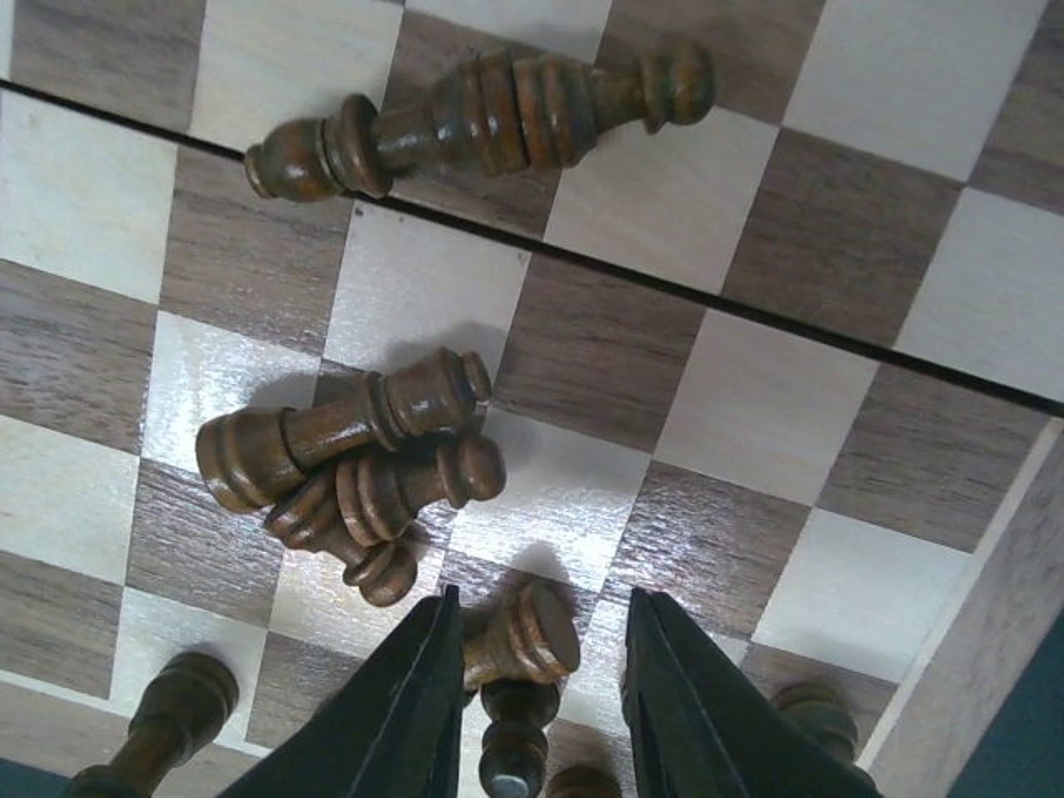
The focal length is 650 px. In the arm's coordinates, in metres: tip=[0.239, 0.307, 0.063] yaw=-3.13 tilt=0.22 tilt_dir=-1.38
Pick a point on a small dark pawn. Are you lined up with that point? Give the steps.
Small dark pawn: at (519, 707)
Where the gripper would land: (548, 543)
Gap right in the picture ≈ -0.005 m
Gap up in the picture ≈ -0.027 m
Picture right, in the arm's axes = (cos(yaw), sin(yaw)) = (cos(-3.13), sin(-3.13)) = (-1.000, -0.012)
Picture up, in the arm's axes = (-sin(yaw), cos(yaw)) = (0.012, -1.000)
Move = gap right × picture right + gap up × picture up = -0.005 × (-1.000, -0.012) + (-0.027) × (0.012, -1.000) = (0.005, 0.027) m
Target = tip + move = (0.239, 0.307) + (0.005, 0.027) = (0.244, 0.334) m
Distance to move = √(0.005² + 0.027²) = 0.027 m
Lined up (within 0.02 m)? 0.027 ≥ 0.02, so no
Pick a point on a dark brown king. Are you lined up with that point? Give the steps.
Dark brown king: at (501, 115)
Where the gripper would land: (548, 543)
Gap right in the picture ≈ -0.006 m
Gap up in the picture ≈ 0.072 m
Picture right, in the arm's axes = (cos(yaw), sin(yaw)) = (cos(-3.13), sin(-3.13)) = (-1.000, -0.012)
Picture up, in the arm's axes = (-sin(yaw), cos(yaw)) = (0.012, -1.000)
Move = gap right × picture right + gap up × picture up = -0.006 × (-1.000, -0.012) + 0.072 × (0.012, -1.000) = (0.007, -0.072) m
Target = tip + move = (0.239, 0.307) + (0.007, -0.072) = (0.246, 0.235) m
Distance to move = √(0.007² + (-0.072)²) = 0.072 m
Lined up (within 0.02 m)? 0.072 ≥ 0.02, so no
